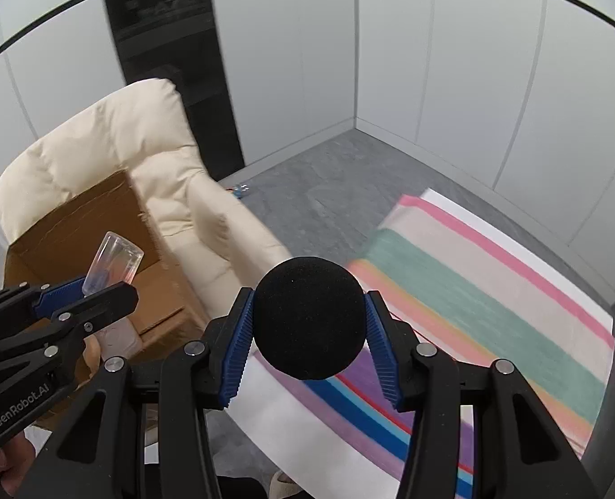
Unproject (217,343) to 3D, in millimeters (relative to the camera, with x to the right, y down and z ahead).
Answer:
(-29, 31, 83)

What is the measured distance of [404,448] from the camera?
0.260 metres

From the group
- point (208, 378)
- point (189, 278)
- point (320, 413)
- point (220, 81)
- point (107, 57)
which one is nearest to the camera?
point (208, 378)

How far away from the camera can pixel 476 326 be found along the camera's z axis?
0.348m

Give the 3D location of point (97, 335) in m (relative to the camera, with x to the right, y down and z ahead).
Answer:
(-0.359, 0.158, 0.359)

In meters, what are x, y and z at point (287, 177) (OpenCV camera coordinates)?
(-0.098, -0.343, 1.291)

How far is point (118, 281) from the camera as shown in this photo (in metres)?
0.136

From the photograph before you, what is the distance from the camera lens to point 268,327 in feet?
0.370

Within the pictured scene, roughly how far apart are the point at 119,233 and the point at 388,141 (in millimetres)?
1402

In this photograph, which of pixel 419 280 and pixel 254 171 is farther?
pixel 254 171

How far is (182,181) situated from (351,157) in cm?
104.8

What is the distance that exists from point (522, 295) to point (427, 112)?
1.059m

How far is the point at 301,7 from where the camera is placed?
83.2cm

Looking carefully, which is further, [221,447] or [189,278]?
[221,447]

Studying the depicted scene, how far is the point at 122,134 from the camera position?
44.1 centimetres

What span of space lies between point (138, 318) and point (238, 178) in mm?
960

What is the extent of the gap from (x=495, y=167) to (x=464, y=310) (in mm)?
963

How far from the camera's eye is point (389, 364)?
80mm

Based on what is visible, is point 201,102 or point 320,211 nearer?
point 201,102

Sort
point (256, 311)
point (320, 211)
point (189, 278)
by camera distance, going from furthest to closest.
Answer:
point (320, 211) → point (189, 278) → point (256, 311)

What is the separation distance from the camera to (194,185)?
0.484m

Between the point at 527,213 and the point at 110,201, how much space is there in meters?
1.439

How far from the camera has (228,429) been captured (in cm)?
65.2
